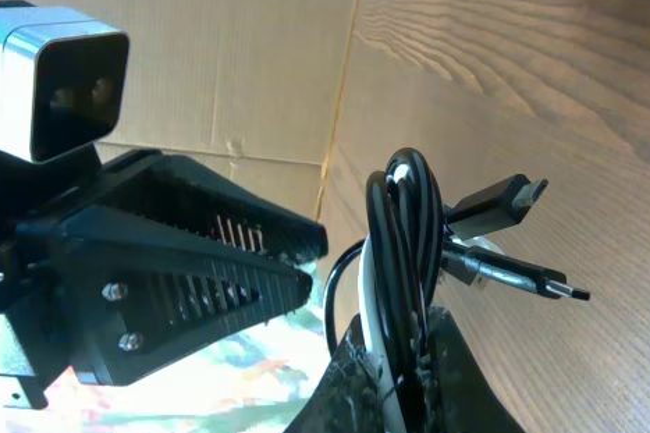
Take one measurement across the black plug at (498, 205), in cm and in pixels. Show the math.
True span ≈ 1.3 cm
Opposite edges: (490, 187), (507, 225)
Span in the image = √((507 - 490)² + (225 - 187)²) = 42 px
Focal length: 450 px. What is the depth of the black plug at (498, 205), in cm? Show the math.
Depth = focal length × true span / span in the image = 450 × 1.3 / 42 = 13.9 cm
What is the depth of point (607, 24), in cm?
24.5
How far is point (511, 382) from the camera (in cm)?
29.4
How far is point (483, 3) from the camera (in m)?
0.375
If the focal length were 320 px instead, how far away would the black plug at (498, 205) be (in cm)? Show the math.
Depth = focal length × true span / span in the image = 320 × 1.3 / 42 = 9.9 cm
